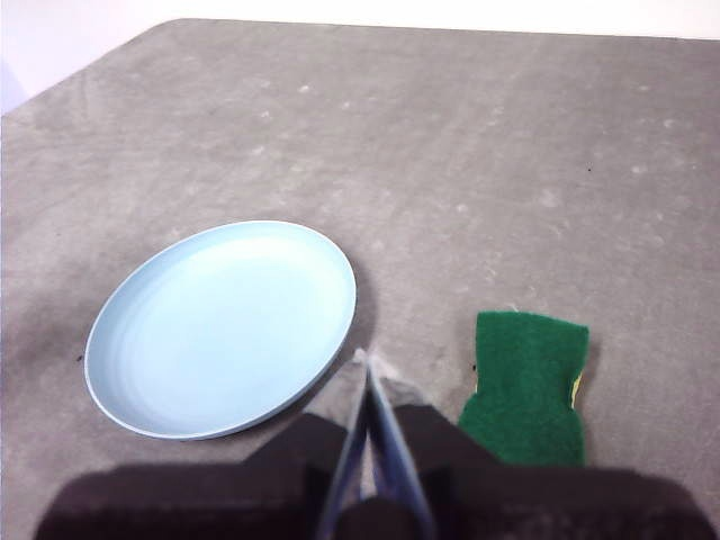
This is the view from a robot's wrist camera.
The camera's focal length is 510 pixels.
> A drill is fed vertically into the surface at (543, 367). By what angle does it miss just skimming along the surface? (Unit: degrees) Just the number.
72
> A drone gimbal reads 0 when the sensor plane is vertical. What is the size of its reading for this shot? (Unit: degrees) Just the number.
45
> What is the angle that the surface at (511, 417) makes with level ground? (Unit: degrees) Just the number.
3
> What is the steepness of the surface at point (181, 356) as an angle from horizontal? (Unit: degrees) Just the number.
2
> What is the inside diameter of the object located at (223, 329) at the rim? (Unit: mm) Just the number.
189
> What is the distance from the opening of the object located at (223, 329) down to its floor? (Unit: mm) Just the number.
21
